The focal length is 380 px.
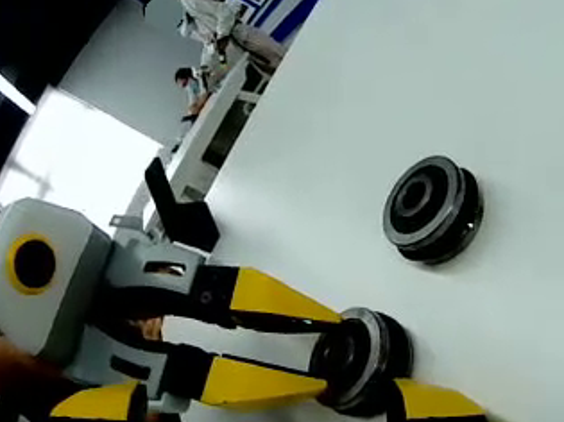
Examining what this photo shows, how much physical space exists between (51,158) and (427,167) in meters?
4.518

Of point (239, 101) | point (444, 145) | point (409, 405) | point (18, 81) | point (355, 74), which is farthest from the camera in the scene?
point (18, 81)

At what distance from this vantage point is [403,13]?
0.303 m

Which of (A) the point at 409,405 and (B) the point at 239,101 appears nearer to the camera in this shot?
(A) the point at 409,405

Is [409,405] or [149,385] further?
[149,385]

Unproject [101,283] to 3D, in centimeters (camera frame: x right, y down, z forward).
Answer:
(-9.1, 3.7, 17.3)

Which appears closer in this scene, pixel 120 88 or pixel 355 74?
pixel 355 74

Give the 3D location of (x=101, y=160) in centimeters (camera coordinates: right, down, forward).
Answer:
(-203.9, -57.8, 391.6)

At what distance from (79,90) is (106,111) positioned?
1.503ft

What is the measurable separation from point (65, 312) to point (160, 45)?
181.82 inches

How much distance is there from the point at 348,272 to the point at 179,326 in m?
0.295

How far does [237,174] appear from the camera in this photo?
1.833 feet

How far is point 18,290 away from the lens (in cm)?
13.0

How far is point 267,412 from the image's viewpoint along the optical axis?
0.186 m

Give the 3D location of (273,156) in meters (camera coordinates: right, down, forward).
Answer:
(-0.010, -0.063, 0.437)

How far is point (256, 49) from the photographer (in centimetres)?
218.5

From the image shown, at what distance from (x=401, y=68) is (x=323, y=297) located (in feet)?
0.571

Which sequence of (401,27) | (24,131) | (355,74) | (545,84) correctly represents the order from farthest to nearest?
(24,131)
(355,74)
(401,27)
(545,84)

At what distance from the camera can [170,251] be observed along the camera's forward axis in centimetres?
17.9

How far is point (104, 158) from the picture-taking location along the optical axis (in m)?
3.930

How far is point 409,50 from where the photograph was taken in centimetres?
25.8

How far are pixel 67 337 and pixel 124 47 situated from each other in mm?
4684

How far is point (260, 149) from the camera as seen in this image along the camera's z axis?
20.07 inches
